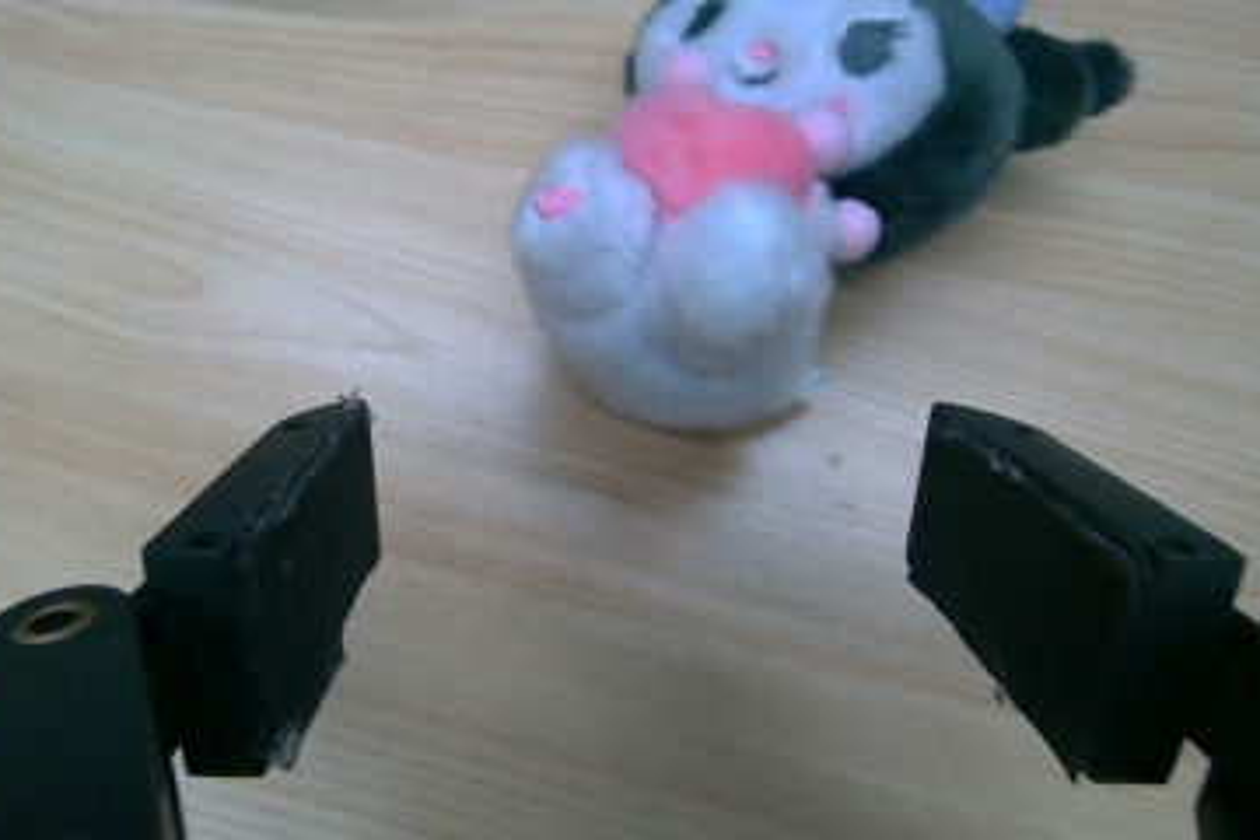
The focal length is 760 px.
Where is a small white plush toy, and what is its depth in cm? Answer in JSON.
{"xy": [687, 232], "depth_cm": 10.7}
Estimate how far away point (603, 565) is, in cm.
13.7
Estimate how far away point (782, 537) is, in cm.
14.0
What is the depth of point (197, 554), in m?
0.06
